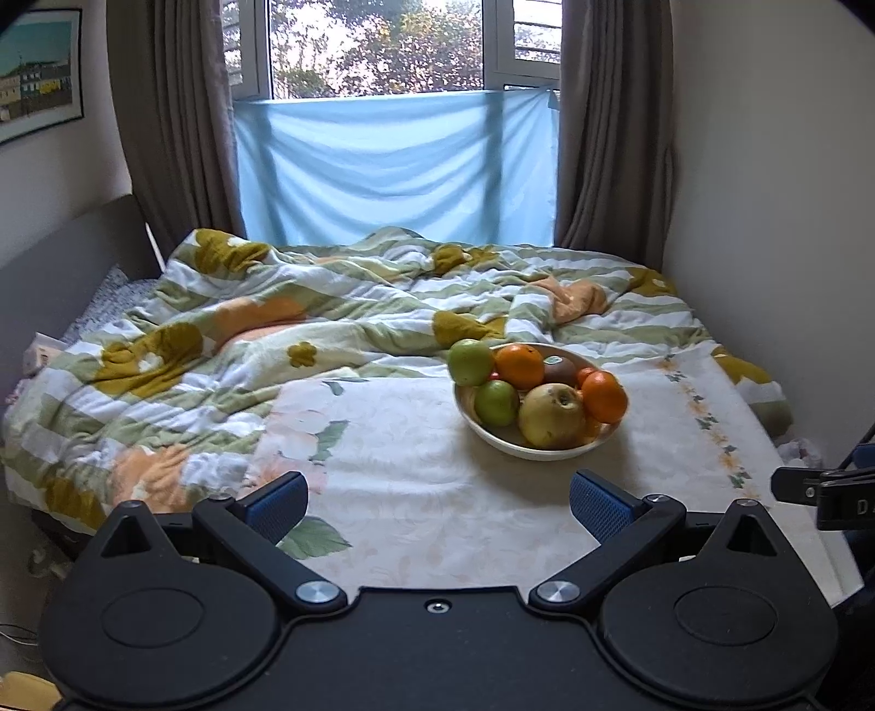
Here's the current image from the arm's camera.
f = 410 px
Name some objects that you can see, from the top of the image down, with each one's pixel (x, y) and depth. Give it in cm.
1. light blue cloth: [472, 167]; 141.6 cm
2. grey curtain: [615, 168]; 125.4 cm
3. patterned pillow: [116, 295]; 99.8 cm
4. green apple: [470, 362]; 43.0 cm
5. orange fruit: [522, 366]; 43.1 cm
6. orange fruit: [605, 400]; 38.6 cm
7. green apple: [496, 402]; 41.6 cm
8. orange fruit: [590, 429]; 40.1 cm
9. white fruit bowl: [509, 440]; 41.8 cm
10. floral tablecloth: [403, 493]; 38.1 cm

